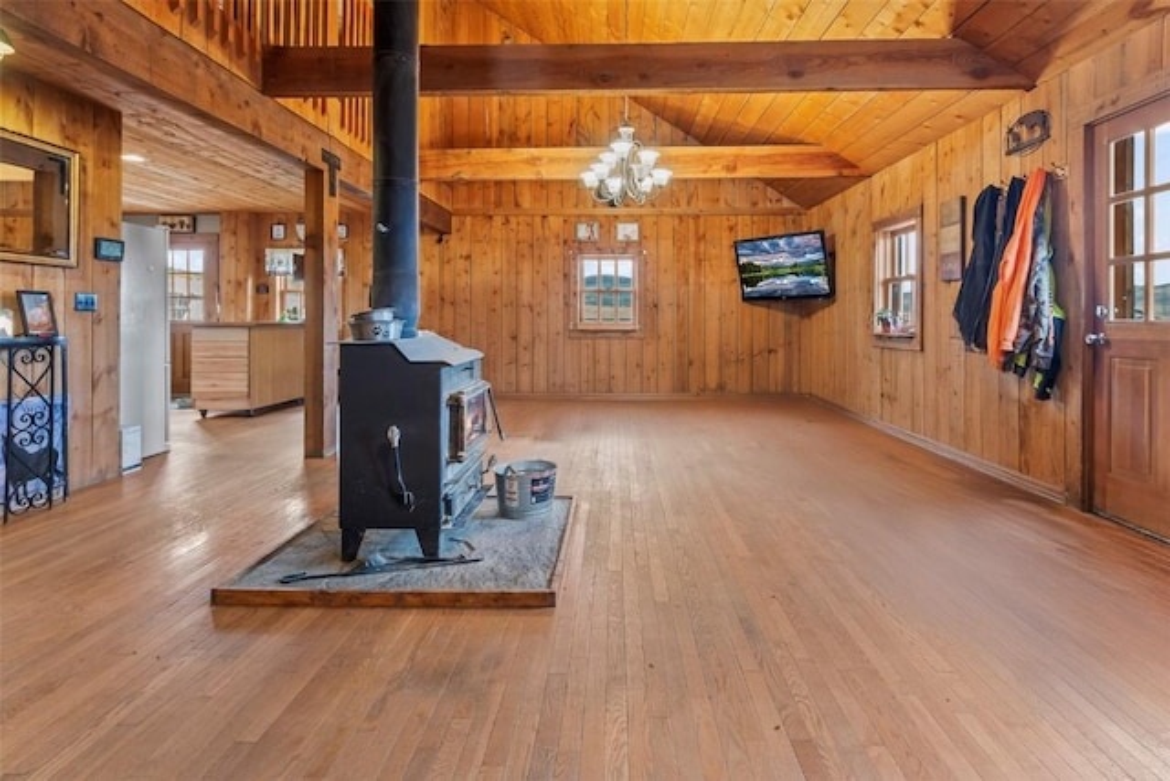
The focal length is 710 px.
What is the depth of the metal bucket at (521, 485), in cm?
352.5
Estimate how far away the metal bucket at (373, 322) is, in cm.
279.5
